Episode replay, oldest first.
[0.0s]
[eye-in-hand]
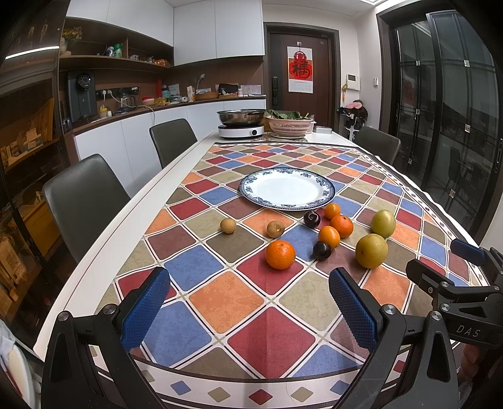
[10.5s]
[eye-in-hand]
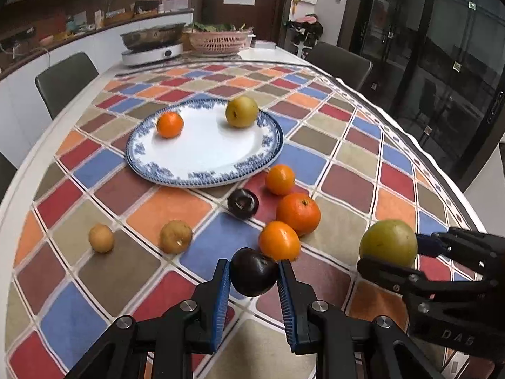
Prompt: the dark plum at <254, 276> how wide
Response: around 0.03 meters

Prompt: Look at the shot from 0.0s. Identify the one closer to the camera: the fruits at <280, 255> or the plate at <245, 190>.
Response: the fruits

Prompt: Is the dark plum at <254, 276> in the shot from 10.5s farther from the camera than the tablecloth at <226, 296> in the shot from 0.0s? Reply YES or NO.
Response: NO

